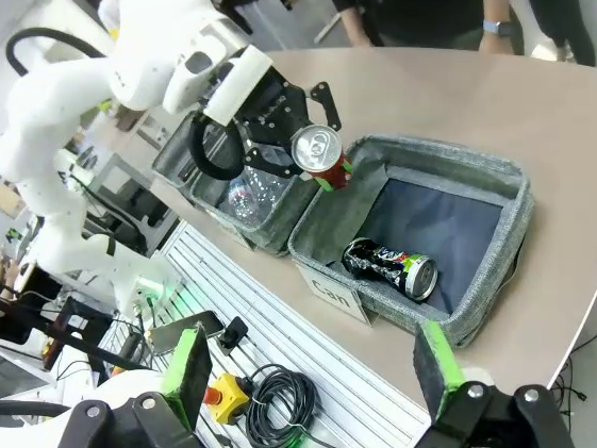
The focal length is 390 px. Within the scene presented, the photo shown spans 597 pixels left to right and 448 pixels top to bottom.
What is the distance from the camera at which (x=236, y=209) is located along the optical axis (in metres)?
0.813

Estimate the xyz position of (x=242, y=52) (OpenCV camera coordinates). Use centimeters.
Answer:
(-5.8, -17.5, 36.5)

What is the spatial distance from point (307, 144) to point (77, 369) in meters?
1.051

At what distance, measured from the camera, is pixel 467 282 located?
1.468 feet

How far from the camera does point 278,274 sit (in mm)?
664

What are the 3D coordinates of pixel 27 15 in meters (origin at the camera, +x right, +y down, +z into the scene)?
(-3.812, -2.958, 3.859)

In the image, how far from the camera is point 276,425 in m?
0.655

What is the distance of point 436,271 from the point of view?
46.5 cm

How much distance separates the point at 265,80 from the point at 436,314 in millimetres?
343

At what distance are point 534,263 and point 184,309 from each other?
0.859 meters

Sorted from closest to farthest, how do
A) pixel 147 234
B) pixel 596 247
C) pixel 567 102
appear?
pixel 596 247, pixel 567 102, pixel 147 234

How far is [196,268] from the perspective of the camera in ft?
3.481

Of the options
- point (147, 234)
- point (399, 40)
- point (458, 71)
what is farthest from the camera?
point (147, 234)

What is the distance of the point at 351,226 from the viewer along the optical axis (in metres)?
0.603

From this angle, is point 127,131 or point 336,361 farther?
point 127,131

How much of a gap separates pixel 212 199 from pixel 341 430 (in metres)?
0.542

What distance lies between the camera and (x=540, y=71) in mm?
539

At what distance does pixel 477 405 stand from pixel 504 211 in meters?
0.432

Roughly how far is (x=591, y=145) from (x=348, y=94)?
52.6 cm

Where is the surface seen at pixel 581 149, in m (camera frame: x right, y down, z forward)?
(0.401, -0.108, 0.435)

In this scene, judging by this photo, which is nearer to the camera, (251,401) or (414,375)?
(414,375)

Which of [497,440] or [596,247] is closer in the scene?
[497,440]

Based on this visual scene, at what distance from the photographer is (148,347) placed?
3.318 feet
